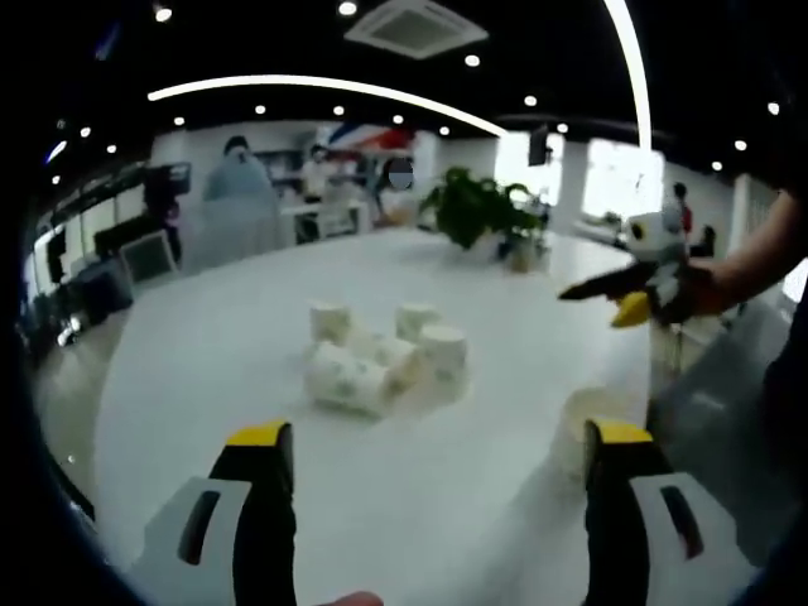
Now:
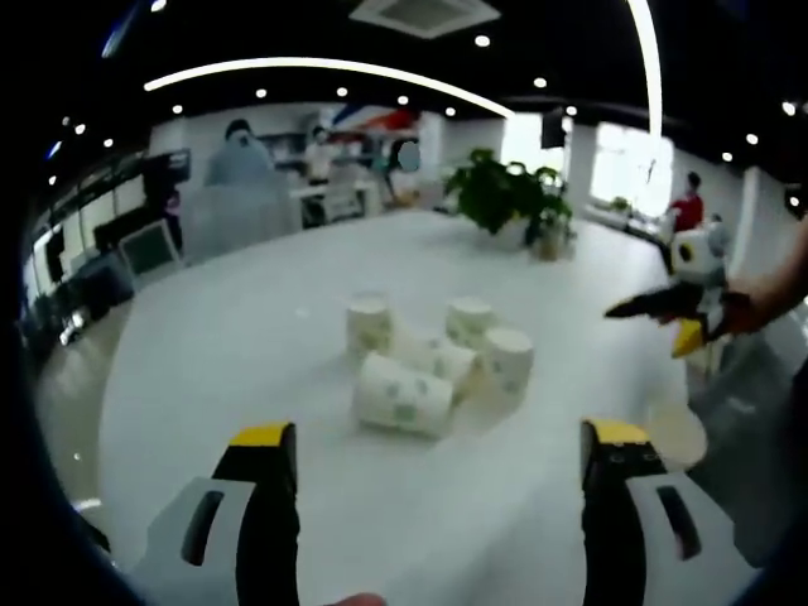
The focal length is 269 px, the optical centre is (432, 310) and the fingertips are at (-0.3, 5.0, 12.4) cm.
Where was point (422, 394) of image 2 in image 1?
[360, 375]
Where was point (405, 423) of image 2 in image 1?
[346, 400]
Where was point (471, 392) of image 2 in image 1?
[414, 382]
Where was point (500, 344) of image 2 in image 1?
[431, 335]
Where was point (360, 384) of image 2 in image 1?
[313, 367]
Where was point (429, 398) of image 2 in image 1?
[366, 378]
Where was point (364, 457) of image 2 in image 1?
[315, 430]
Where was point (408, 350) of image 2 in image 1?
[359, 342]
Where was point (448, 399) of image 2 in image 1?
[382, 381]
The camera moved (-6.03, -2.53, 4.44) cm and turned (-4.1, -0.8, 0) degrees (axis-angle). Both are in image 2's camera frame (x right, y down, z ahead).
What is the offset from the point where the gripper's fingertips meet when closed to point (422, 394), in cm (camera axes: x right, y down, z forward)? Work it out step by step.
Same point in image 1: (360, 375)
Lens distortion: small
Without the rotation = (360, 375) rotated by (4.1, 0.8, 0) degrees = (365, 355)
Parallax in x = 365 − 422 = -57 px
Pixels from centre = 365 − 432 = -67 px
Depth = (focal length × move right − pixels from centre × move ahead) ÷ parallax = (269 × (-6.03) − (-67) × 4.44) ÷ (-57) = (-1622.07 − (-297.48)) ÷ (-57) = -1324.59 ÷ (-57) = 23.2 cm
Right of the camera ≈ -1.0 cm
Down from the camera ≈ 7.5 cm
Offset = (right, down, depth) − fingertips = (-1.0, 7.5, 23.2) − (-0.3, 5.0, 12.4) = (-0.7, 2.5, 10.8) cm
Is that point where the fingertips would close? no
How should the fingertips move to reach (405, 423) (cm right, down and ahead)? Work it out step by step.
Same point in image 1: (346, 400)
Lens distortion: too large to triangulate
Estimated depth ≈ 22.1 cm
Right of the camera ≈ -2.4 cm
Down from the camera ≈ 9.9 cm
Offset = (right, down, depth) − fingertips = (-2.4, 9.9, 22.1) − (-0.3, 5.0, 12.4) = (-2.1, 4.9, 9.7) cm
Is that point where the fingertips would close? no
